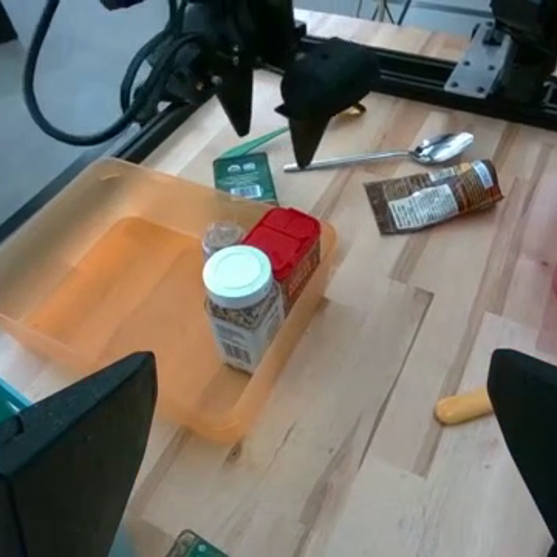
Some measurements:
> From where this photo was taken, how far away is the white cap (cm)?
Depth: 32.9 cm.
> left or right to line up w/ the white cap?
I'd say left.
